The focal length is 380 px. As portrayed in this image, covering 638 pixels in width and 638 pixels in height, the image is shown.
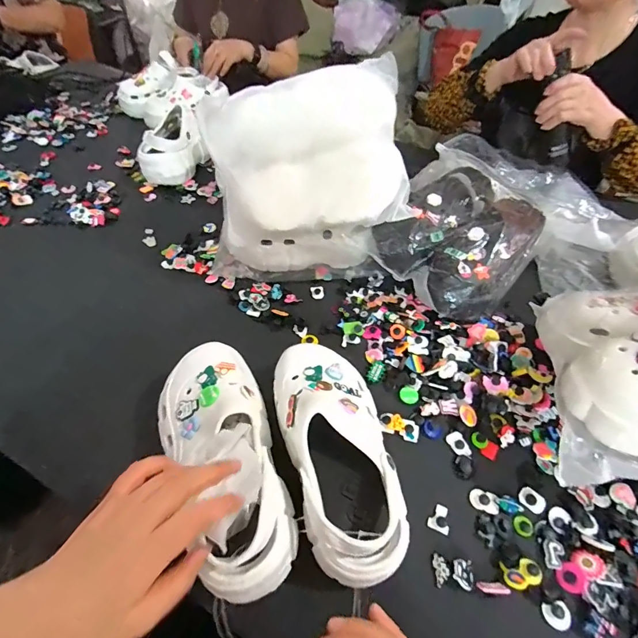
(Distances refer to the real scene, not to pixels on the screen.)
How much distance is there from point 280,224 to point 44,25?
71.09 inches

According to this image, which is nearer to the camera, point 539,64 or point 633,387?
point 633,387

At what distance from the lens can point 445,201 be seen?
1.991 ft

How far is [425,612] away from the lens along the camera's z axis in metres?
0.360

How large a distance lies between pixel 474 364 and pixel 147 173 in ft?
2.389

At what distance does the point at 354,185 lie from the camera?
0.545 metres

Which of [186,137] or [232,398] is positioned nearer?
[232,398]

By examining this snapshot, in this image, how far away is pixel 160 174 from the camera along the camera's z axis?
78.4 cm

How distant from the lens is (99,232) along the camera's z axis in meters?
0.720

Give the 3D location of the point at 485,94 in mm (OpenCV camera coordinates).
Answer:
(364, -489, 823)

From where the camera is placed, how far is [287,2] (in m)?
1.165

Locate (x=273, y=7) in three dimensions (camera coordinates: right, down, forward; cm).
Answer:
(-14.3, -97.2, 117.5)

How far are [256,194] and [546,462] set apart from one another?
19.46 inches

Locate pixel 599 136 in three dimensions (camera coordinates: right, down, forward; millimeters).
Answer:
(551, -359, 741)

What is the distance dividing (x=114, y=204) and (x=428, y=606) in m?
0.852

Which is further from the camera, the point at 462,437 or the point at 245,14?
the point at 245,14

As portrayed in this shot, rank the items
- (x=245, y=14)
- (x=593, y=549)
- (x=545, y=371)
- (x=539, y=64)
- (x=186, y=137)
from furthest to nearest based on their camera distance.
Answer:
1. (x=245, y=14)
2. (x=186, y=137)
3. (x=539, y=64)
4. (x=545, y=371)
5. (x=593, y=549)

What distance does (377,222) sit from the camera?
573 mm

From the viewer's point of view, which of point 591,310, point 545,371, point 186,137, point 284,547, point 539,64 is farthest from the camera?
point 186,137

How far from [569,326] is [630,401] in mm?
124

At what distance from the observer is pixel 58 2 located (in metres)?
1.522

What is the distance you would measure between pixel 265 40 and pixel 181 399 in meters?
1.293

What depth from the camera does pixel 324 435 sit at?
0.393 metres
